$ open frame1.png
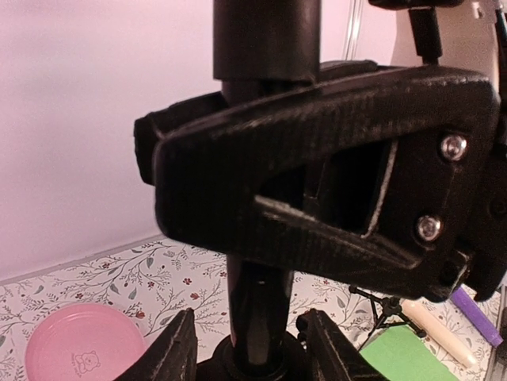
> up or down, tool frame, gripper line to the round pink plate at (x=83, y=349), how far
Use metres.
Target offset 0.270 meters down.
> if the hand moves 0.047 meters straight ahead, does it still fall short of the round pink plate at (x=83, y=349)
Yep.
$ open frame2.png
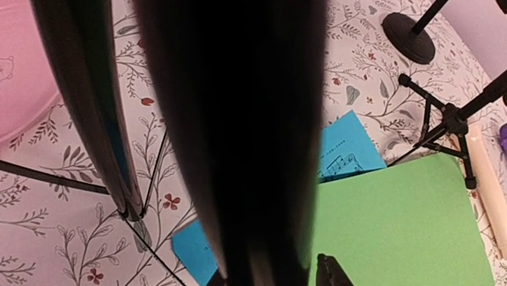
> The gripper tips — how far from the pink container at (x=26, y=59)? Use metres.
roughly 0.305 meters
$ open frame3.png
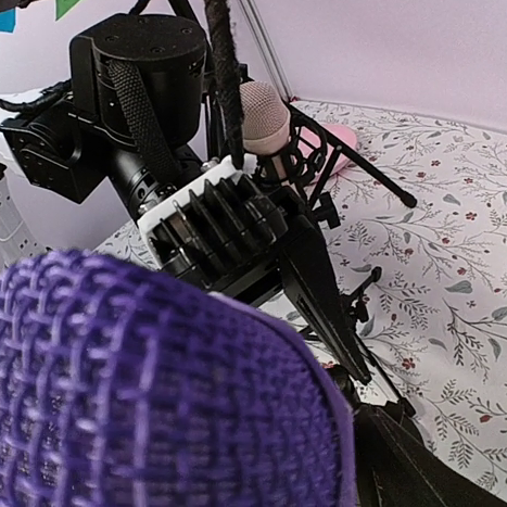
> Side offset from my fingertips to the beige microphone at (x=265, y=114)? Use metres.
Roughly 0.029 meters right.
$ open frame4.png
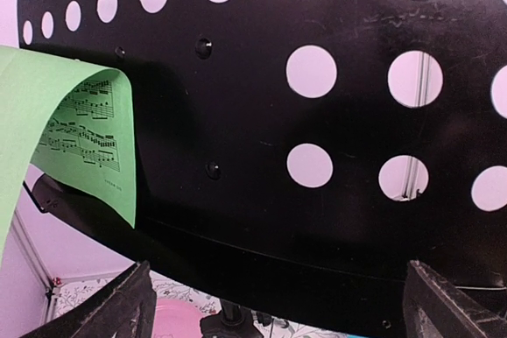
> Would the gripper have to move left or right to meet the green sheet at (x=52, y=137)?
Should be left.
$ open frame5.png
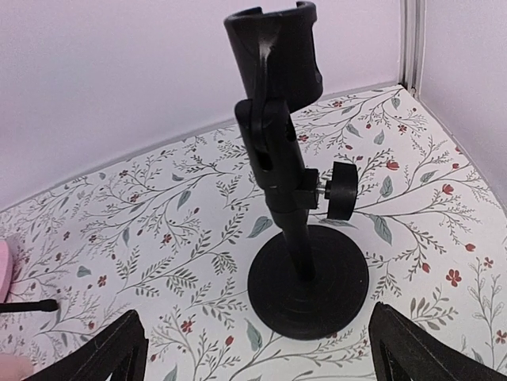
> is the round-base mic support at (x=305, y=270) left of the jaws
Nope.
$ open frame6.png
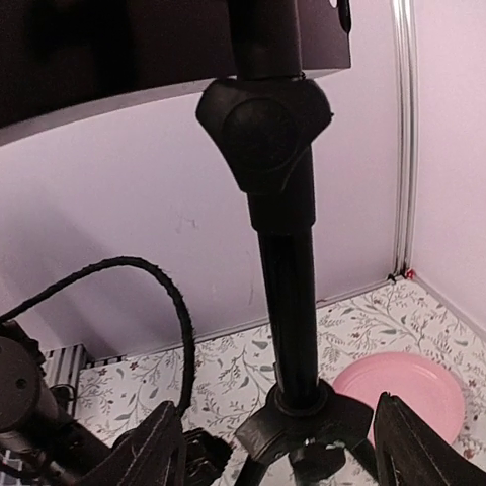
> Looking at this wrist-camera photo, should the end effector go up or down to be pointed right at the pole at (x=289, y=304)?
Up, in its own frame.
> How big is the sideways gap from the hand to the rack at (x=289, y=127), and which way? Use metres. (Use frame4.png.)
Roughly 0.005 meters right for the rack at (x=289, y=127).
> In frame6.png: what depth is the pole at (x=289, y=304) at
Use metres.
0.122 meters, roughly.
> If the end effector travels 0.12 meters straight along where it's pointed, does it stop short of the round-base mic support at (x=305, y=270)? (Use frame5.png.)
Nope.
